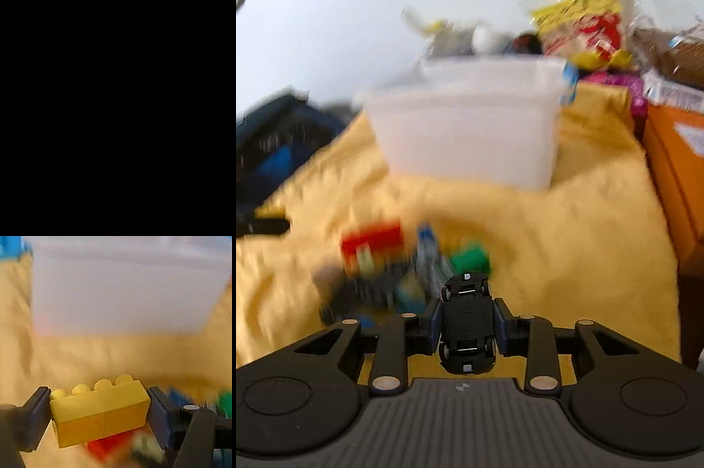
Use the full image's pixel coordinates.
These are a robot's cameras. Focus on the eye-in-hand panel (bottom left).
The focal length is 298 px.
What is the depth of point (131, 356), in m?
0.350
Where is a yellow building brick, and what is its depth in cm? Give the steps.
Pixel: (100, 412)
Endpoints: (53, 420), (149, 398)
Size in the image = √((149 − 53)² + (420 − 398)²) = 98 px
Actual size ≈ 4.5 cm
Depth = focal length × actual size ÷ size in the image = 298 × 4.5 ÷ 98 = 13.7 cm
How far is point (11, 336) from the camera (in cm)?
32.5
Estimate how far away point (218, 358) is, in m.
0.372
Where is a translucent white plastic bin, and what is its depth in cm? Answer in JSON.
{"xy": [122, 267], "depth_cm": 29.6}
